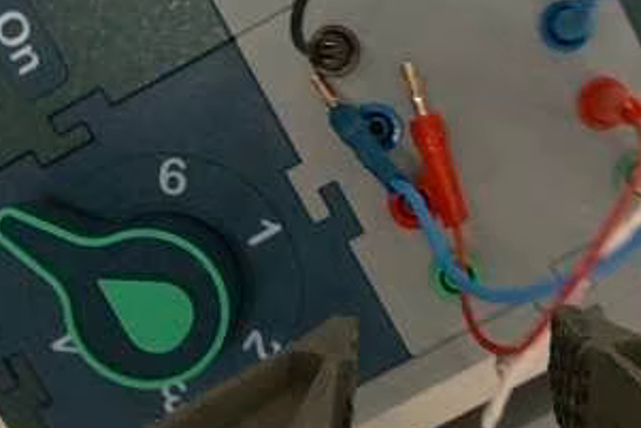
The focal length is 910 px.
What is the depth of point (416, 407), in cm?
27.9
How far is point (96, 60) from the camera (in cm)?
23.7
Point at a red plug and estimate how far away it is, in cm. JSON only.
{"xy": [439, 182], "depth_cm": 23.4}
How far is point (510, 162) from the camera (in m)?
0.24
